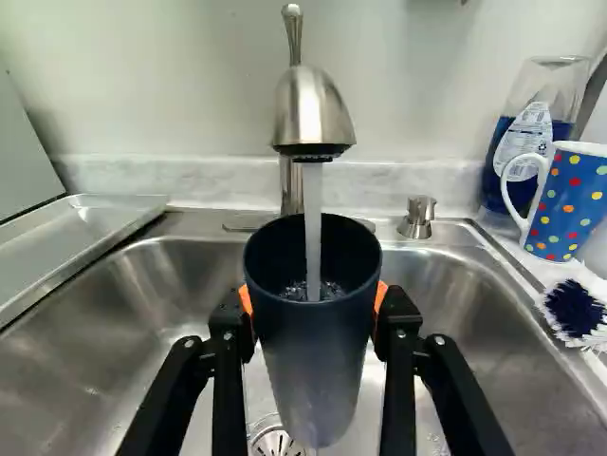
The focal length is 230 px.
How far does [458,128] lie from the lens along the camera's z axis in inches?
15.31

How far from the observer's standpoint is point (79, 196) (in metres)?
0.456

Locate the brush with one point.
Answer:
(575, 309)

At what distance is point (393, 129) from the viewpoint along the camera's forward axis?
0.400 m

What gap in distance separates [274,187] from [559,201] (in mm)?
419

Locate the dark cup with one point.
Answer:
(316,370)

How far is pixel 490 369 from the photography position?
0.271 m

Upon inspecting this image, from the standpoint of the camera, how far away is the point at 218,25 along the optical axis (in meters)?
0.345

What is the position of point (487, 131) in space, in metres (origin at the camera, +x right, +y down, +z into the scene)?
(0.302, -0.181, 0.387)

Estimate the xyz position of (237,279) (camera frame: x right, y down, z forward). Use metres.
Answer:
(-0.129, 0.075, 0.393)

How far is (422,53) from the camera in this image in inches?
13.46

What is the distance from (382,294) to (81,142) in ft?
2.159

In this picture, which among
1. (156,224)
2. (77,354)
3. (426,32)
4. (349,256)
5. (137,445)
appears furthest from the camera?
(156,224)

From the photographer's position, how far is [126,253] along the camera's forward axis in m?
0.347

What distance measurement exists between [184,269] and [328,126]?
1.232 feet

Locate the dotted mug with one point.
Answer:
(573,201)

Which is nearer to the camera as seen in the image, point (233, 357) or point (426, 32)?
point (233, 357)

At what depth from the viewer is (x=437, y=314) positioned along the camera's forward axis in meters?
0.350

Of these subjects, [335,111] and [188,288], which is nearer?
[335,111]

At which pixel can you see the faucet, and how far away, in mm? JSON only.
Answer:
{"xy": [312, 109], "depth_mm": 115}

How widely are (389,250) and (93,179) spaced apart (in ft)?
1.990
